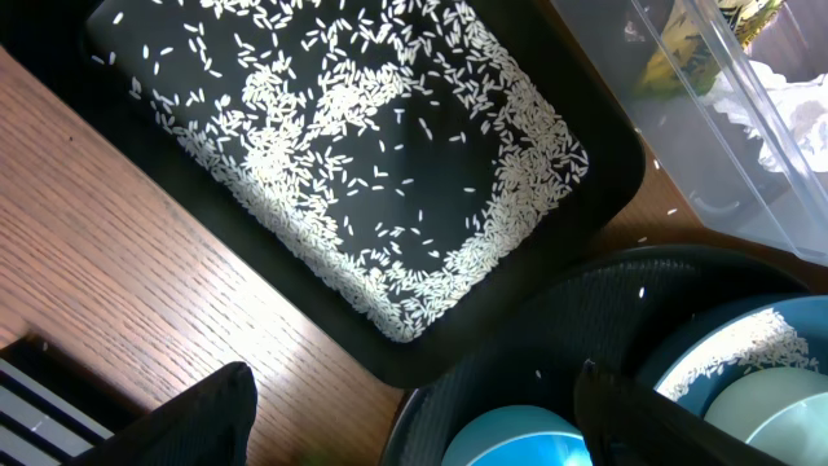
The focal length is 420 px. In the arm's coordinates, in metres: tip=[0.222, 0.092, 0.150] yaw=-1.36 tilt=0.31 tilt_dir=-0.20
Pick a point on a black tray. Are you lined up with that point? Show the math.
Black tray: at (42, 23)
Going straight down, the gripper lands at: (382, 244)
Error right in the image ≈ -0.160 m
Error up in the image ≈ 0.110 m
Image right, in the arm's axes = (cos(yaw), sin(yaw)) = (cos(-1.36), sin(-1.36)) = (0.209, -0.978)
Image up, in the arm's axes = (-sin(yaw), cos(yaw)) = (0.978, 0.209)
Move = error right × image right + error up × image up = -0.160 × (0.209, -0.978) + 0.110 × (0.978, 0.209) = (0.074, 0.179) m
New position = tip + move = (0.222, 0.092) + (0.074, 0.179) = (0.296, 0.271) m
Distance to move = √(0.074² + 0.179²) = 0.194 m
Lined up (within 0.02 m)? 0.194 ≥ 0.02, so no
